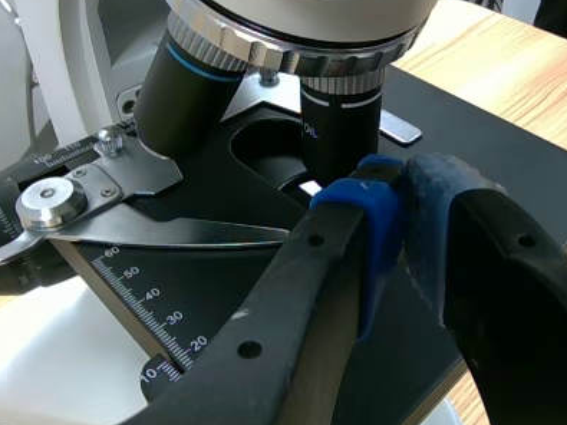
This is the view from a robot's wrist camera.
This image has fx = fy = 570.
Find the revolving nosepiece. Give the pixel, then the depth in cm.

(267, 32), 11.5 centimetres

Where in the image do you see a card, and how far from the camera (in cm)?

I can't answer that: there isn't a card in the photo.

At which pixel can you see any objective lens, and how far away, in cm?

(345, 111), 14.2 centimetres

